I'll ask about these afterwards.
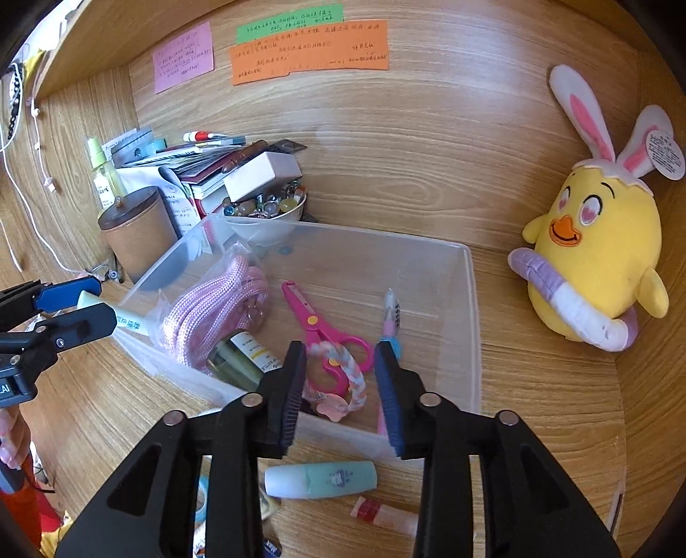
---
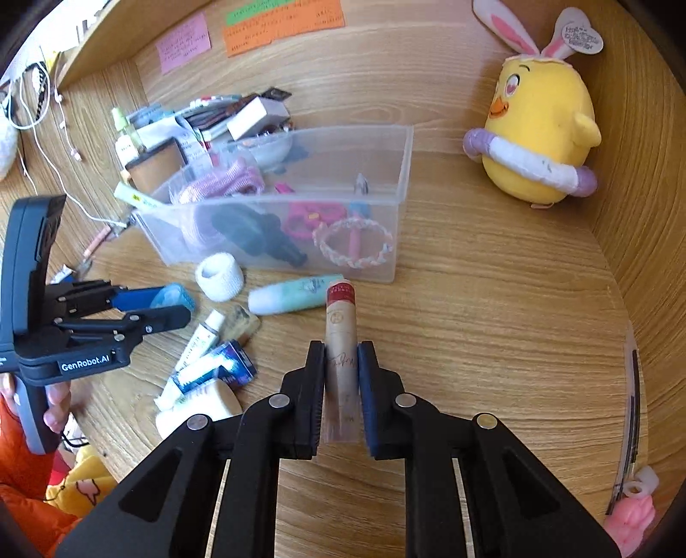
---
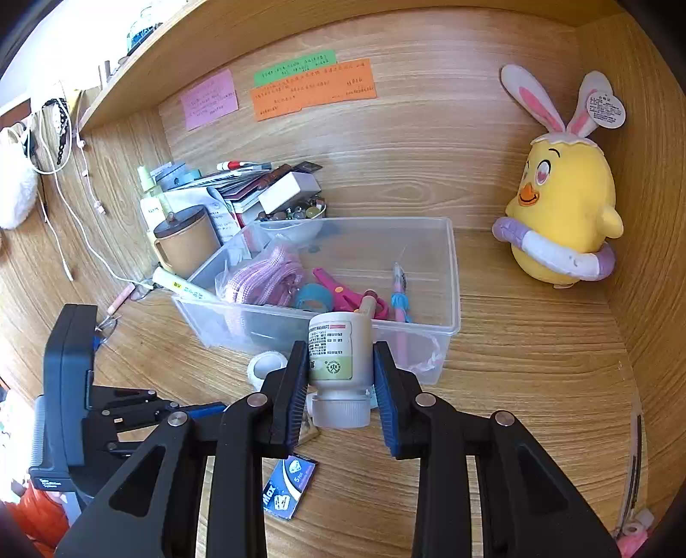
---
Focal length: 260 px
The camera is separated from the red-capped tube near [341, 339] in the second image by 0.120 m.
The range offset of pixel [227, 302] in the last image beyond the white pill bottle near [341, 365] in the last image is 0.106 m.
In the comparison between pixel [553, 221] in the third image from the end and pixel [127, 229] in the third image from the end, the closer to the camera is pixel [553, 221] in the third image from the end.
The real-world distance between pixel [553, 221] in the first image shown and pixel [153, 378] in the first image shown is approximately 0.413 m.
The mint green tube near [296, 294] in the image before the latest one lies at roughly 0.183 m from the camera.
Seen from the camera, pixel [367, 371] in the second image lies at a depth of 0.096 m.
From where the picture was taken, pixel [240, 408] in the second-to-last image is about 0.139 m away.
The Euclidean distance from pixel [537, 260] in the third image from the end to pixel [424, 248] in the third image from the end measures 0.104 m.
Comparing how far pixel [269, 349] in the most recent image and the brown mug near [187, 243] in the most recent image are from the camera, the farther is the brown mug near [187, 243] in the most recent image.
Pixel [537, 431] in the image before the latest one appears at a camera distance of 0.101 m.
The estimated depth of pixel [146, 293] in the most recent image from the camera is 0.410 m.
